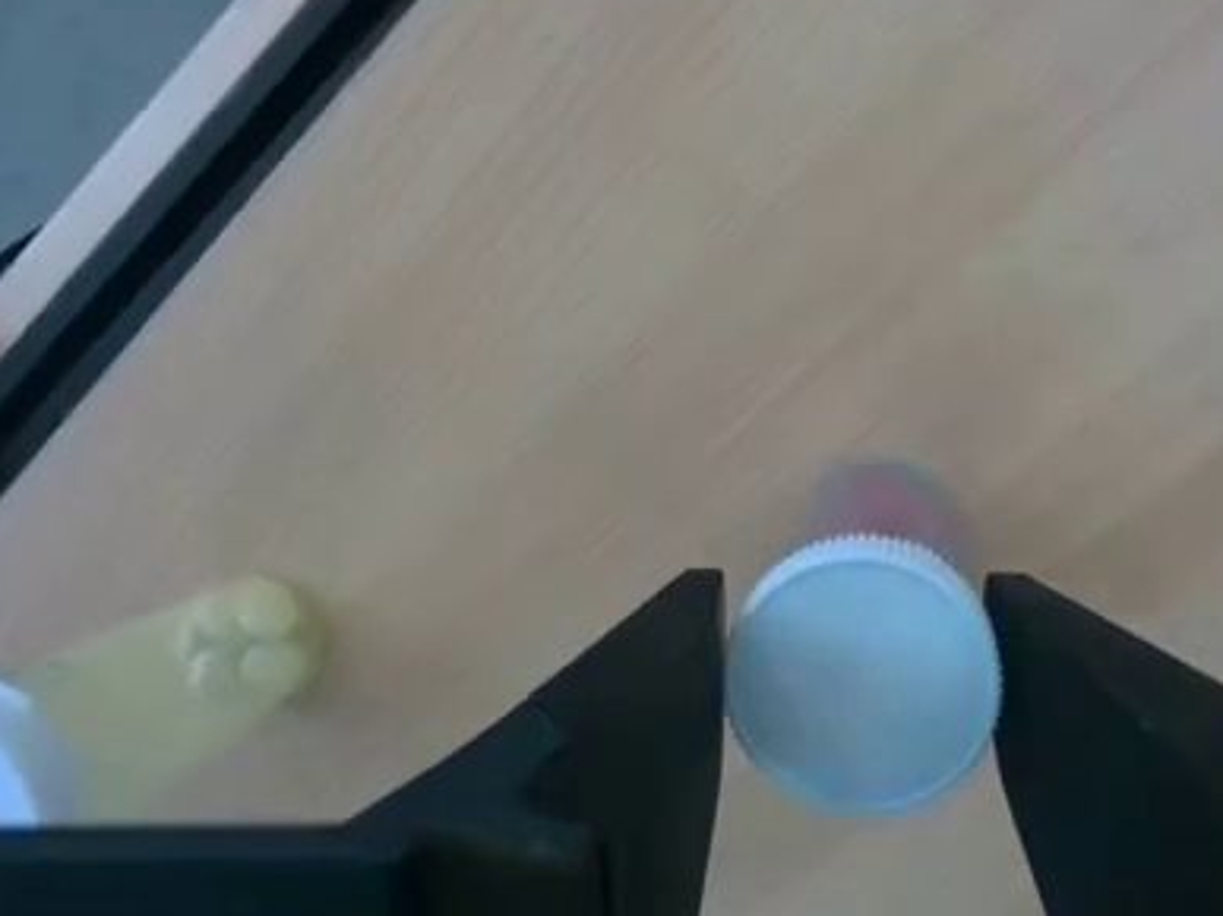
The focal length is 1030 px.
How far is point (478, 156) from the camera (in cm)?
16.0
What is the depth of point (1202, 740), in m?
0.068
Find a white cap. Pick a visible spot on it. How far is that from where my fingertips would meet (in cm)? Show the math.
Where the fingertips would meet: at (859, 615), depth ≈ 11.0 cm
White cap: at (864, 661), depth ≈ 9.7 cm
Ahead = object depth - fingertip depth = 9.7 - 11.0 = -1.3 cm
Right of the fingertips ≈ -0.1 cm
Down from the fingertips ≈ 0.2 cm
Straight-line distance = √(ahead² + right² + down²) = √((-1.3)² + (-0.1)² + 0.2²) = 1.3 cm
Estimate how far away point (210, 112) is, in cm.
20.1
